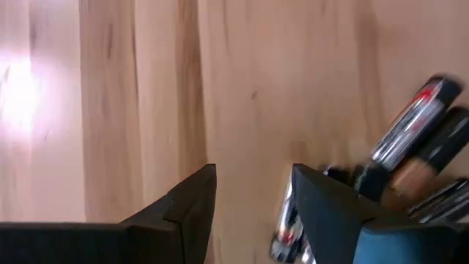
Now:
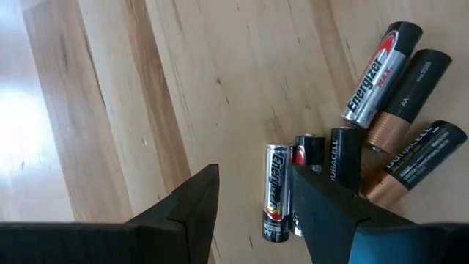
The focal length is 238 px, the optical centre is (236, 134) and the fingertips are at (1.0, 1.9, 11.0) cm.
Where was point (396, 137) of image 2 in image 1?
[421, 183]
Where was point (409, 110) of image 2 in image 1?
[439, 159]
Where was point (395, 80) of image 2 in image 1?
[428, 130]
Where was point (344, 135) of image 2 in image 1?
[369, 173]
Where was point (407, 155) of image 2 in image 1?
[429, 204]
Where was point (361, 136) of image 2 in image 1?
[385, 177]
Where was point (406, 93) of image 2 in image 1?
[439, 143]
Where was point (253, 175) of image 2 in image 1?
[270, 194]
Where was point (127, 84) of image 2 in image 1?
[164, 83]
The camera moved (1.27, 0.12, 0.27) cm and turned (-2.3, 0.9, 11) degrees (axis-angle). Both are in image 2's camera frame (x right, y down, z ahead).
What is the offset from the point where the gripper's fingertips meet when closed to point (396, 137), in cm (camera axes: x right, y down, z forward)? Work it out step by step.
Same point in image 1: (421, 183)
Lens distortion: small
Corrected for the turn = (421, 183) rotated by (2.3, -0.9, -11) degrees = (419, 138)
Parallax in x = 419 − 396 = 23 px
Pixels from centre = 419 − 236 = 183 px
Depth = (focal length × move right − pixels from centre × move ahead) ÷ parallax = (238 × 1.27 − 183 × 0.27) ÷ 23 = (302.26 − 49.41) ÷ 23 = 252.85 ÷ 23 = 11.0 cm
Right of the camera = (x − centre x) × depth ÷ focal length = (396 − 236) × 11.0 ÷ 238 = 7.4 cm
Down from the camera = (y − centre y) × depth ÷ focal length = (137 − 134) × 11.0 ÷ 238 = 0.1 cm
From the fingertips = (right, down, depth) − fingertips = (7.4, 0.1, 11.0) − (1.0, 1.9, 11.0) = (6.4, -1.8, 0.0) cm
Between the fingers? no
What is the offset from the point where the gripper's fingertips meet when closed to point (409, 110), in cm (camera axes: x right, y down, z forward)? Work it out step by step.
Same point in image 1: (439, 159)
Lens distortion: small
Corrected for the turn = (439, 159) rotated by (2.3, -0.9, -11) degrees = (433, 111)
Parallax in x = 433 − 409 = 24 px
Pixels from centre = 433 − 236 = 197 px
Depth = (focal length × move right − pixels from centre × move ahead) ÷ parallax = (238 × 1.27 − 197 × 0.27) ÷ 24 = (302.26 − 53.19) ÷ 24 = 249.07 ÷ 24 = 10.4 cm
Right of the camera = (x − centre x) × depth ÷ focal length = (409 − 236) × 10.4 ÷ 238 = 7.6 cm
Down from the camera = (y − centre y) × depth ÷ focal length = (110 − 134) × 10.4 ÷ 238 = -1.0 cm
From the fingertips = (right, down, depth) − fingertips = (7.6, -1.0, 10.4) − (1.0, 1.9, 11.0) = (6.6, -2.9, -0.6) cm
Between the fingers? no
